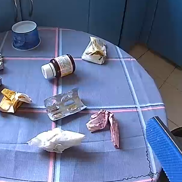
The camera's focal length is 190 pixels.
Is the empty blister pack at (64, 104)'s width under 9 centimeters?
yes

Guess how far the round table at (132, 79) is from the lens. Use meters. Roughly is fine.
Roughly 0.42 meters.

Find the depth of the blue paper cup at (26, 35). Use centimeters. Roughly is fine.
That's 48 centimeters.

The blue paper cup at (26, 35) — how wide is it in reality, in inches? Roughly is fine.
3 inches wide.

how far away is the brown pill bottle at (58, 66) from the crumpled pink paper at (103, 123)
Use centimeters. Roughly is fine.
approx 15 centimeters

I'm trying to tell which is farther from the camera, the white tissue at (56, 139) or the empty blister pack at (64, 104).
The empty blister pack, it's more distant.

